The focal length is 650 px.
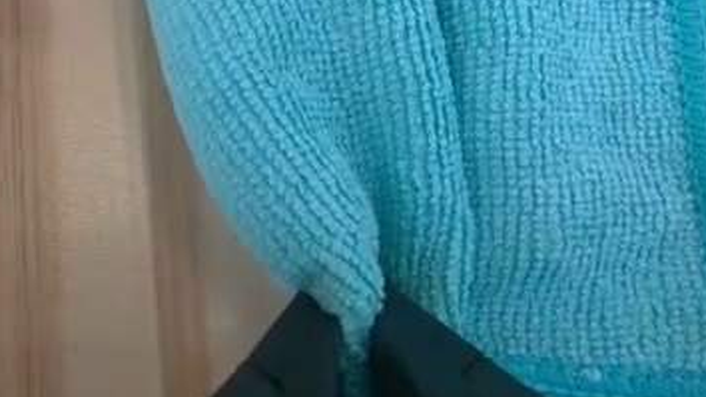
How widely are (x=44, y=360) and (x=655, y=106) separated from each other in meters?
0.126

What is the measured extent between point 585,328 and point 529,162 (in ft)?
0.107

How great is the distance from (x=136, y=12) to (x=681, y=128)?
0.110 m

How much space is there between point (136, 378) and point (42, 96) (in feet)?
0.176

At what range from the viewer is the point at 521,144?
0.126 m

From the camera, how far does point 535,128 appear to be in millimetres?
127

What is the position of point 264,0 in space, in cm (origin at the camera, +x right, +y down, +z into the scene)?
(-1.6, -3.5, 11.2)

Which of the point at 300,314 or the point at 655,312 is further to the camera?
the point at 655,312

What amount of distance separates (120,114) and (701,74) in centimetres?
11.6

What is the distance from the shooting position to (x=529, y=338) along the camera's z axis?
124 mm

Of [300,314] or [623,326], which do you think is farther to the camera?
[623,326]

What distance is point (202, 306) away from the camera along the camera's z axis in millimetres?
113

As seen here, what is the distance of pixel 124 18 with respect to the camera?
11.9 centimetres

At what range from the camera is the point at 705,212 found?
0.135 metres

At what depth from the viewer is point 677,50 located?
0.141 meters

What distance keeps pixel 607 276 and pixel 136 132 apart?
0.303 feet

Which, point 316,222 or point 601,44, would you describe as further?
point 601,44

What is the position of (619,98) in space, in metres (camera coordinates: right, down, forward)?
(0.052, -0.020, 0.136)

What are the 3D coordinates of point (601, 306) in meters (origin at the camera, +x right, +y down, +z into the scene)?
(0.046, 0.020, 0.128)

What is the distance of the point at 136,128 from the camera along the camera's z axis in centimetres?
11.6

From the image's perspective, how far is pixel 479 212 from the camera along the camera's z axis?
0.403ft
